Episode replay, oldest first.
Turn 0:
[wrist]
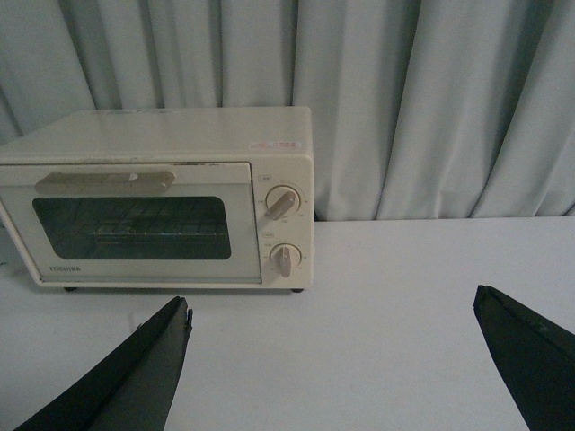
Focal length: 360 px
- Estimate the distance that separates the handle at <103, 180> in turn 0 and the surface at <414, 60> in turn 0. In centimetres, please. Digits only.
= 41.4
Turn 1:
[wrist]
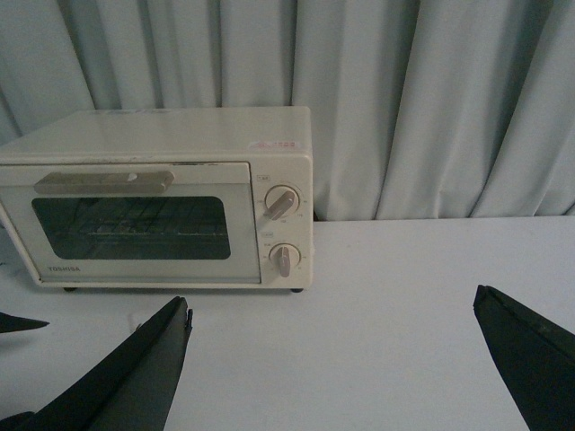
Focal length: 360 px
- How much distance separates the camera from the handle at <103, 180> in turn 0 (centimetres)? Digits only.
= 35.1
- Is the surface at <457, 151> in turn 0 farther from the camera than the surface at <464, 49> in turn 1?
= yes
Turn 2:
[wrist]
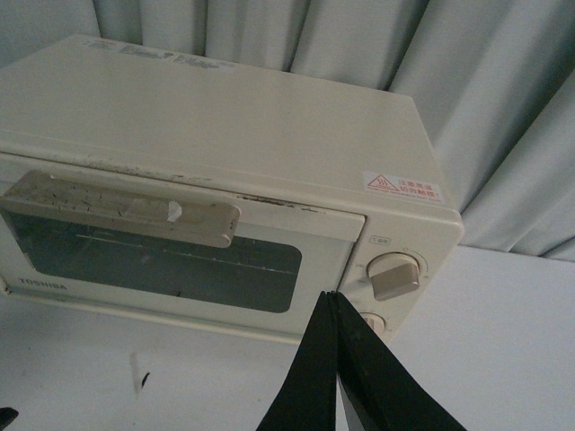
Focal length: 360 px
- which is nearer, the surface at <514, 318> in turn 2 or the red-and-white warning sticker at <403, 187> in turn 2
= red-and-white warning sticker at <403, 187> in turn 2
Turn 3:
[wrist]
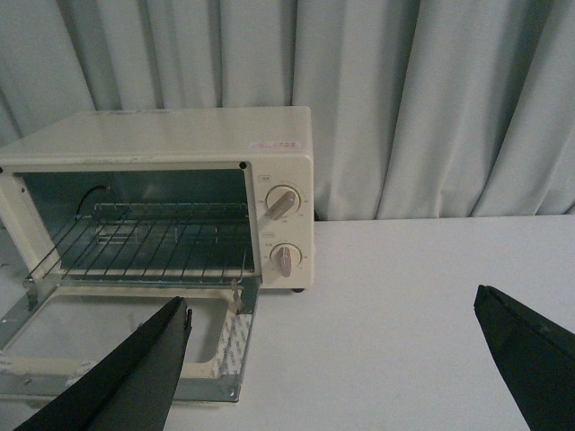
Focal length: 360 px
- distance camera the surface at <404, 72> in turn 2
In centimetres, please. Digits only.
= 35.3
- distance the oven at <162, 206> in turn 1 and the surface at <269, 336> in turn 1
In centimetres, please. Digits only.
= 19.5
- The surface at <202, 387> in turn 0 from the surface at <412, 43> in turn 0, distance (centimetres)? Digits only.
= 50.5
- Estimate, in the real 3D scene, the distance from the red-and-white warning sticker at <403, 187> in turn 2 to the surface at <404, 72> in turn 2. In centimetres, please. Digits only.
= 17.2
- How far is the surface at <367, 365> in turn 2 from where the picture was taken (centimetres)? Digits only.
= 7.0
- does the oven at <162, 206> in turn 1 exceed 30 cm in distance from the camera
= yes
